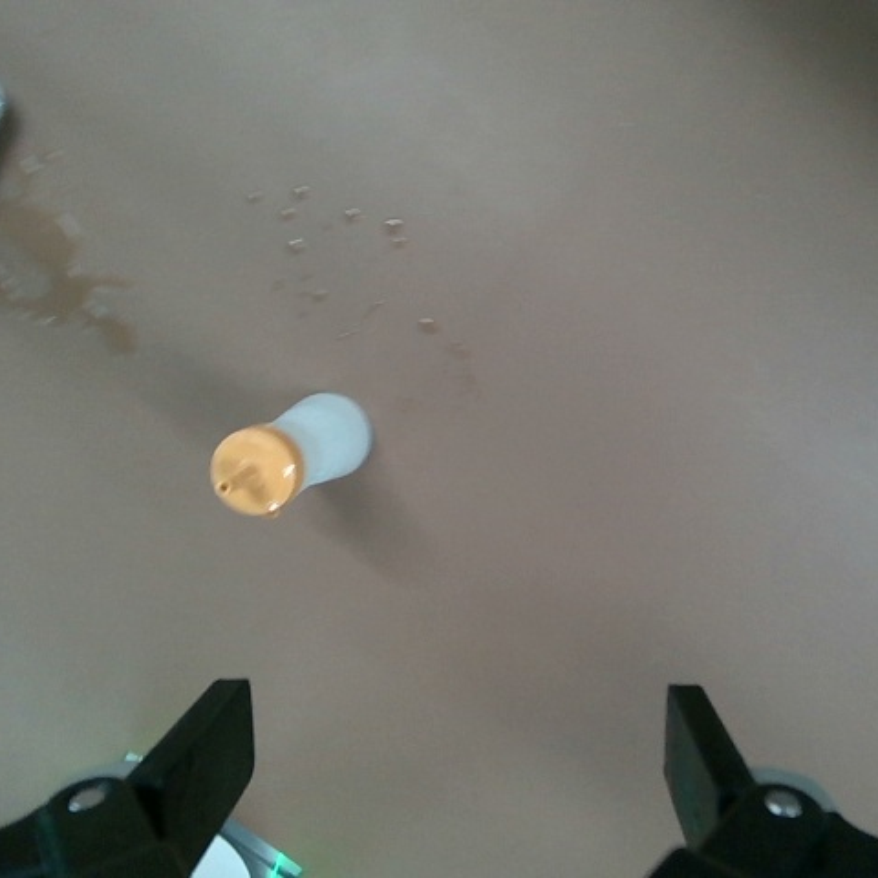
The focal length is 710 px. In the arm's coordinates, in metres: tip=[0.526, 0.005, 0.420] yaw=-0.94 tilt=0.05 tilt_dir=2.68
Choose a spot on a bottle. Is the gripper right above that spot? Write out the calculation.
Bottle: pixel (317, 443)
Spot straight below the gripper: (514, 443)
Gap right in the image ≈ -0.133 m
Gap up in the image ≈ 0.015 m
Image right, in the arm's axes = (cos(yaw), sin(yaw)) = (cos(-0.94), sin(-0.94)) = (0.590, -0.808)
Image up, in the arm's axes = (-sin(yaw), cos(yaw)) = (0.808, 0.590)
Move = gap right * image right + gap up * image up = -0.133 * (0.590, -0.808) + 0.015 * (0.808, 0.590) = (-0.066, 0.116) m
Target = tip + move = (0.526, 0.005) + (-0.066, 0.116) = (0.460, 0.121) m
Distance to move = sqrt((-0.066)^2 + 0.116^2) = 0.133 m
Lined up (within 0.02 m)? 0.133 >= 0.02, so no
